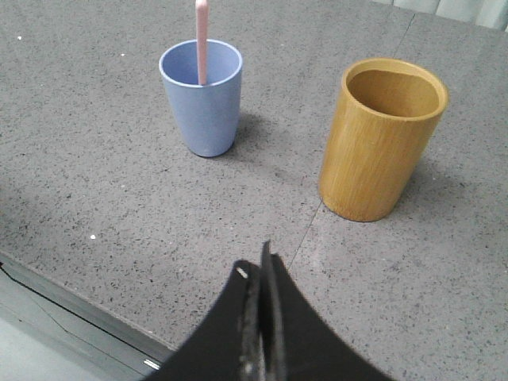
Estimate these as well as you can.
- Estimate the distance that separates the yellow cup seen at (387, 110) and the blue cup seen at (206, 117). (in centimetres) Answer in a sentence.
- The yellow cup seen at (387, 110) and the blue cup seen at (206, 117) sit about 16.9 cm from each other.
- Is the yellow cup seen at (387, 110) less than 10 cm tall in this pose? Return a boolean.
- False
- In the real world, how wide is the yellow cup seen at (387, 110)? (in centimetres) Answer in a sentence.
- The yellow cup seen at (387, 110) is approximately 7.8 cm in width.
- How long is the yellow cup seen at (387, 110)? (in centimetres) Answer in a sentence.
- The object referred to as the yellow cup seen at (387, 110) is roughly 14.7 cm long.
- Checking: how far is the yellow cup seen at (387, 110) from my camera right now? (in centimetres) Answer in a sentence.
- The distance from the camera to the yellow cup seen at (387, 110) is 36.3 cm.
